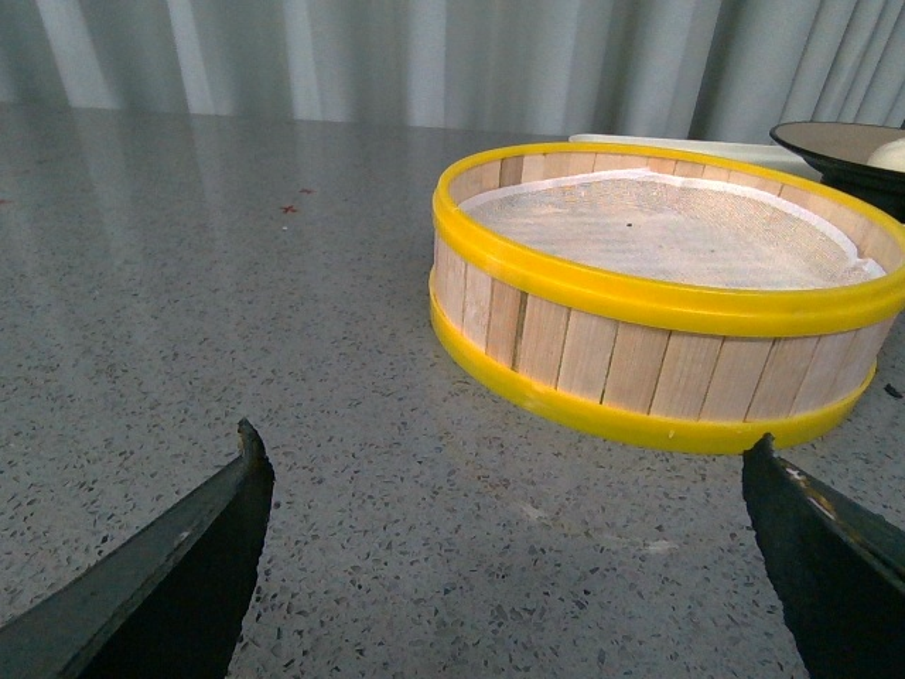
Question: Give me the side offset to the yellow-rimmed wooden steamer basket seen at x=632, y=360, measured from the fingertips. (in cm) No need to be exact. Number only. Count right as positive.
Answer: 6

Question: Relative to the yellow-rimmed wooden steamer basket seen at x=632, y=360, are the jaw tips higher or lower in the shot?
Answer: lower

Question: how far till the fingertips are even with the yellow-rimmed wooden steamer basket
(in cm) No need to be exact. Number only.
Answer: 9

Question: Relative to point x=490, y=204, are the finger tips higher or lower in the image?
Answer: lower

